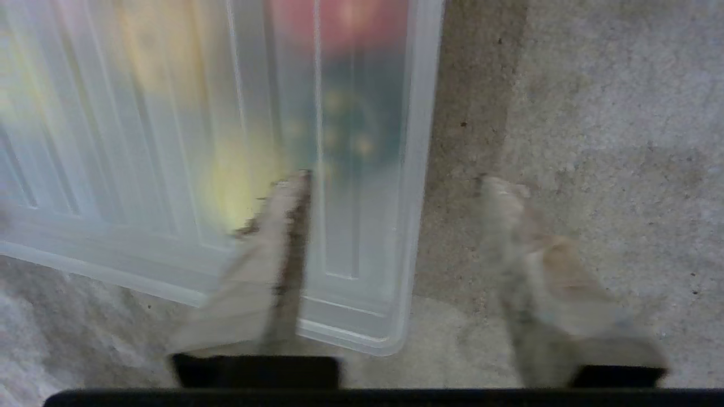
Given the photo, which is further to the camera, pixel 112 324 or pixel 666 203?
pixel 112 324

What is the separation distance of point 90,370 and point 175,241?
0.32 m

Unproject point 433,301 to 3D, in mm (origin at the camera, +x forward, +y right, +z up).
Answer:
(234, 46, -62)

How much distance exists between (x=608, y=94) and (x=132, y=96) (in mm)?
256

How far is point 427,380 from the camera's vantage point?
266 millimetres

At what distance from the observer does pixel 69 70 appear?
0.22 meters

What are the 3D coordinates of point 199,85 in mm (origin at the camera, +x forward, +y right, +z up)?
(205, -92, 67)

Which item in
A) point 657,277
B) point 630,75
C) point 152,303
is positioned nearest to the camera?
point 630,75

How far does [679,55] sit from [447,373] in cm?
22.1

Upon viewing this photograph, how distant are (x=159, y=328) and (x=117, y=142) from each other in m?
0.20

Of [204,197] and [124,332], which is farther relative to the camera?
[124,332]

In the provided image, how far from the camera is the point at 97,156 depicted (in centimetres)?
25.0

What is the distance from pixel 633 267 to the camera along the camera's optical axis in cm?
18.4

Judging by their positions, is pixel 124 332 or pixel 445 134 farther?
pixel 124 332

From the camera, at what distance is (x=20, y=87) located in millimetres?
239

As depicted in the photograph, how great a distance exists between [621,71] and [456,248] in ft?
0.38

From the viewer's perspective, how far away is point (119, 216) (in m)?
0.27

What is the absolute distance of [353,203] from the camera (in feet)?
0.68

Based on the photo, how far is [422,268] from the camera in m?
0.23

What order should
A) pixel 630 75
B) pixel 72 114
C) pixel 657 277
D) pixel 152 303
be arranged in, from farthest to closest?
pixel 152 303 → pixel 72 114 → pixel 657 277 → pixel 630 75

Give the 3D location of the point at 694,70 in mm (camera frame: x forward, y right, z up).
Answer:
(144, 133, 53)

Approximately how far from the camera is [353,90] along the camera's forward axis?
18.2 cm

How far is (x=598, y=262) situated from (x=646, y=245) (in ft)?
0.07
